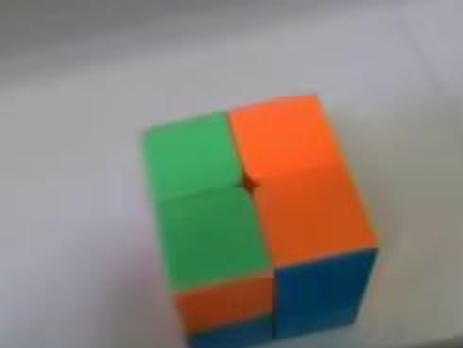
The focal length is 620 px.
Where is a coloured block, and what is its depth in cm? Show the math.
Location: (191, 157)
Edge pixels: (147, 166), (235, 146)
Size in pixels = sqrt((235 - 147)^2 + (166 - 146)^2) = 90 px
Real size ≈ 2.5 cm
Depth = focal length * real size / size in pixels = 620 * 2.5 / 90 = 17.2 cm
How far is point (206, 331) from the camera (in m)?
0.173
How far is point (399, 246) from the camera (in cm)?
20.1
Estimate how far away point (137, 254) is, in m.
0.213
